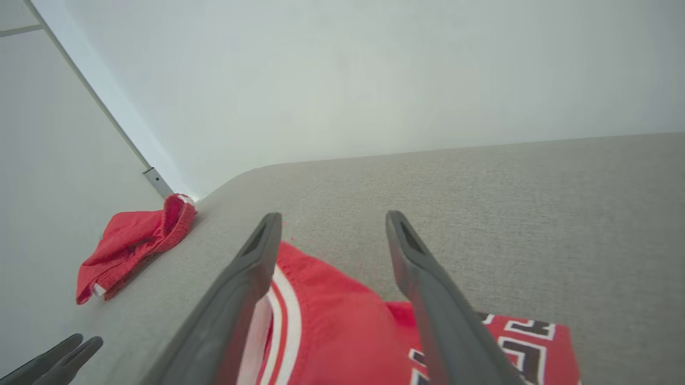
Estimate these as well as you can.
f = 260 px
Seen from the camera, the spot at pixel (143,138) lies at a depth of 96.1 centimetres.
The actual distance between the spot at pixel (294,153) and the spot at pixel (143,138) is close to 67.0 centimetres.
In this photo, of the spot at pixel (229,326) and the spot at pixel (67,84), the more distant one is the spot at pixel (67,84).
